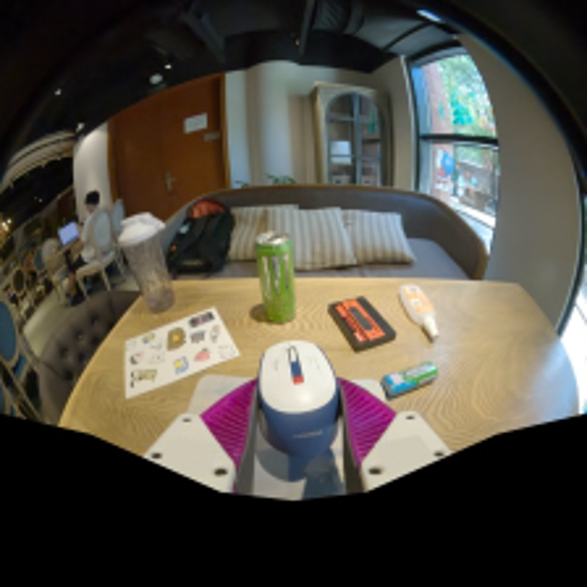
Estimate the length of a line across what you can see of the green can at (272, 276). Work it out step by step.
Physical span ≈ 5.1 cm
Opposite edges: (261, 277), (292, 275)
Apparent span = √((292 − 261)² + (277 − 275)²) = 31 px
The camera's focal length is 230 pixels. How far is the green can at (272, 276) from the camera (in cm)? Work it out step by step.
Depth = focal length × physical span ÷ apparent span = 230 × 5.1 ÷ 31 = 37.8 cm
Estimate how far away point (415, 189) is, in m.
1.915
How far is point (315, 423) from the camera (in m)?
0.121
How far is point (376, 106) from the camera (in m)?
1.883
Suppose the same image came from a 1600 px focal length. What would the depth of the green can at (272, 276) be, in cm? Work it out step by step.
Depth = focal length × physical span ÷ apparent span = 1600 × 5.1 ÷ 31 = 263.2 cm
